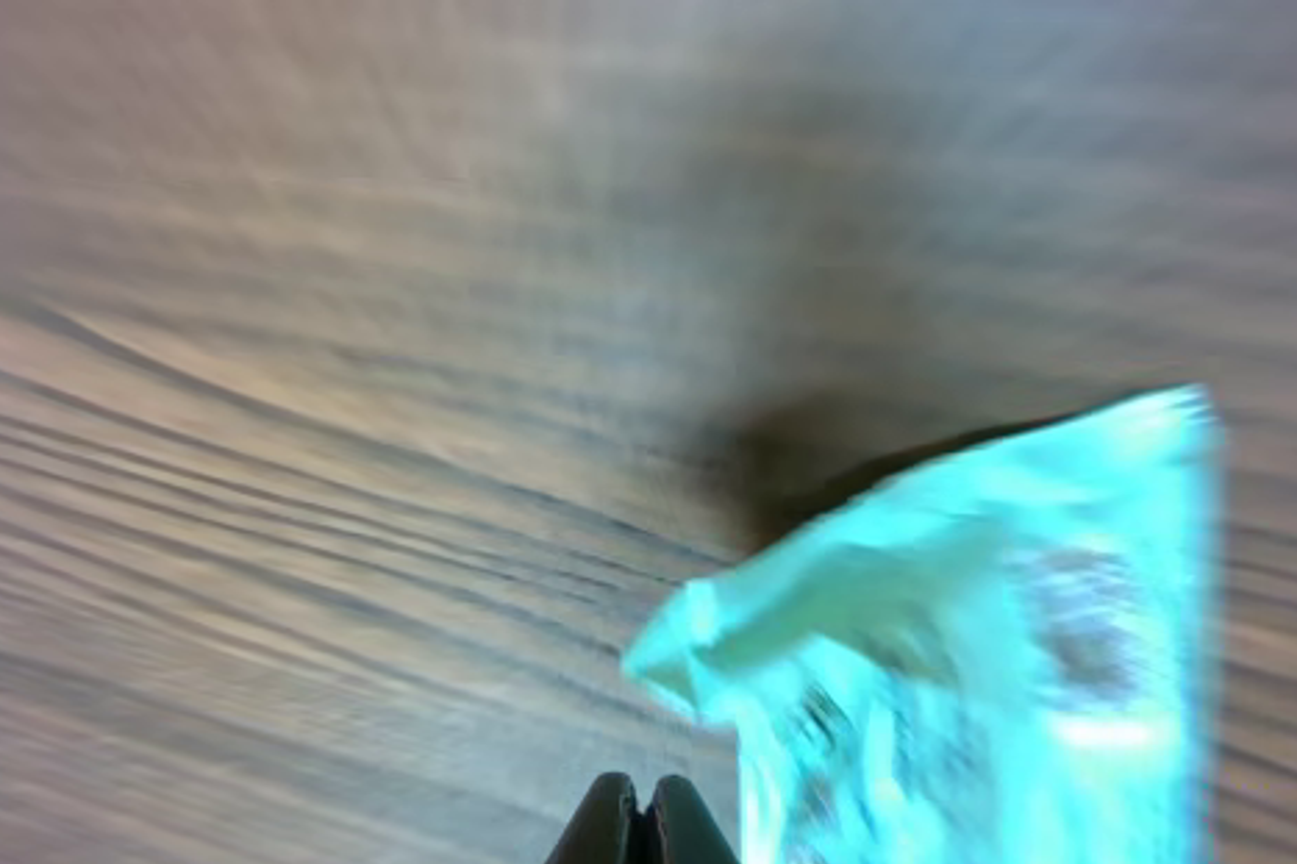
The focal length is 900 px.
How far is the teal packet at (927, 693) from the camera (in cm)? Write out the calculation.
Physical size ≈ 8.8 cm
Edge pixels: (654, 693), (1212, 693)
Apparent size = 1212 − 654 = 558 px
Distance = focal length × physical size ÷ apparent size = 900 × 8.8 ÷ 558 = 14.2 cm
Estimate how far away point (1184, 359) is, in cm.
12.7
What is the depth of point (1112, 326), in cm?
12.8
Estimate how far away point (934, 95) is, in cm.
12.3
